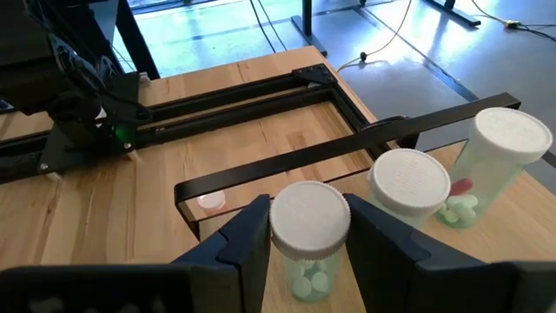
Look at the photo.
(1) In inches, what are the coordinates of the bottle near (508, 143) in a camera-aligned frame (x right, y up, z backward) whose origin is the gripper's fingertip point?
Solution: (2.9, 0.9, 0.1)
